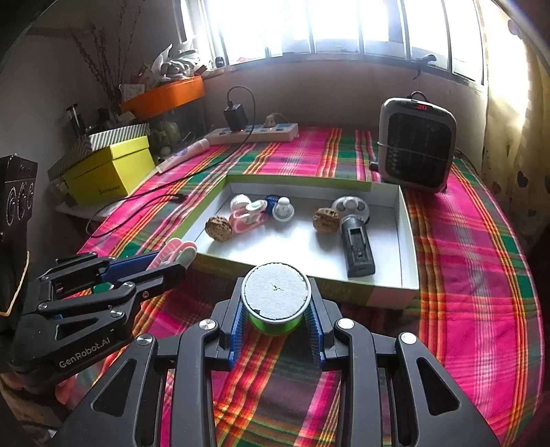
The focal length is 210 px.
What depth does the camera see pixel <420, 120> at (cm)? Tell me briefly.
From where the picture was taken, pixel <420, 120> is about 19.8 cm away.
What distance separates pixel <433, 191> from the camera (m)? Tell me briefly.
Relative to the camera, pixel <433, 191> sits at a depth of 0.245 m.
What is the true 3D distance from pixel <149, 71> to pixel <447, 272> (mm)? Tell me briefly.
From pixel <149, 71> to pixel <447, 272> it is 779 mm.
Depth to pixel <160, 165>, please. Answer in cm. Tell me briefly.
The depth of pixel <160, 165> is 46.3 cm.
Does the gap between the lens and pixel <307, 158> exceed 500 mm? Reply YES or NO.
NO.
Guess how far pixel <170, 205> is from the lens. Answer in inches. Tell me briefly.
From the viewpoint of this photo, pixel <170, 205> is 13.1 in away.
